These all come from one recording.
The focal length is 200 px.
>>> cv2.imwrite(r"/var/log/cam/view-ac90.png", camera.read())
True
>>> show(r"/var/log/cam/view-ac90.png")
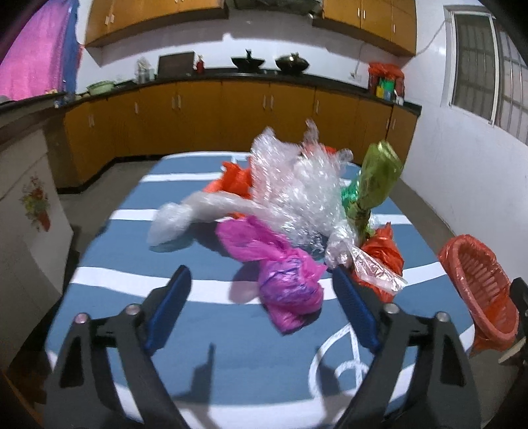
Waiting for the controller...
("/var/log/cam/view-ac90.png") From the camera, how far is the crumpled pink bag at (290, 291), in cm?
16.6 cm
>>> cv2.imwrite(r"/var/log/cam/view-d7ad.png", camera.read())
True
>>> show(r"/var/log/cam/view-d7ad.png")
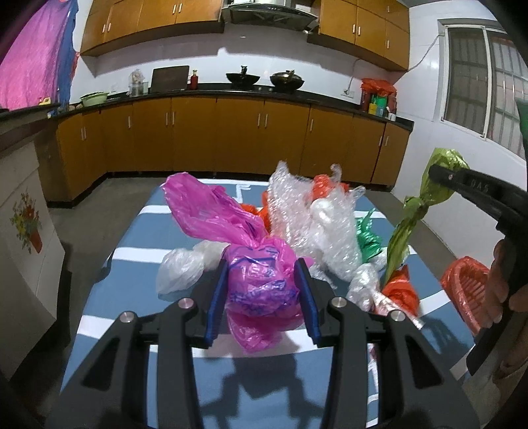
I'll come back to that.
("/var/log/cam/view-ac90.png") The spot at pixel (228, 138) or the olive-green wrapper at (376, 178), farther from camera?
the spot at pixel (228, 138)
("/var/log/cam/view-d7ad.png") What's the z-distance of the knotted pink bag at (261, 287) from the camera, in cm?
10.5 cm
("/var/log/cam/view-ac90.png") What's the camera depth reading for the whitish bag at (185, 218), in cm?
23.5 cm
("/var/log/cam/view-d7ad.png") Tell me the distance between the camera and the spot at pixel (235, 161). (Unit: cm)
166.2 cm
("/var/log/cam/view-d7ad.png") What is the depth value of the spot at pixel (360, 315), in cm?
6.3 cm
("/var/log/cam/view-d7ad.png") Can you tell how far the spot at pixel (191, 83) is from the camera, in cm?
163.6 cm
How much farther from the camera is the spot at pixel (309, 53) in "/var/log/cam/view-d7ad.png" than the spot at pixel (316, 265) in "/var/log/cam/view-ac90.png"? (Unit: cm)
139.8 cm
